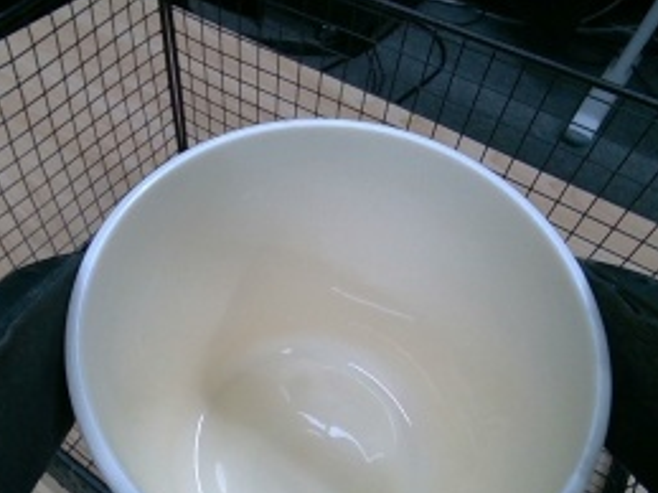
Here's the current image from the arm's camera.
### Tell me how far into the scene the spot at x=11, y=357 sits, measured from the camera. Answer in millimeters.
63 mm

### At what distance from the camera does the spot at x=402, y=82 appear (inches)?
49.8 in

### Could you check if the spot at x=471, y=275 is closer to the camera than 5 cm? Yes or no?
no

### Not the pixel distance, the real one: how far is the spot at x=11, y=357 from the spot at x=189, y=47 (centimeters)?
45.4 cm

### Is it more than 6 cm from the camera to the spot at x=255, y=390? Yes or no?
yes

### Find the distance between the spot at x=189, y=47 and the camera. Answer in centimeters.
46.9 cm

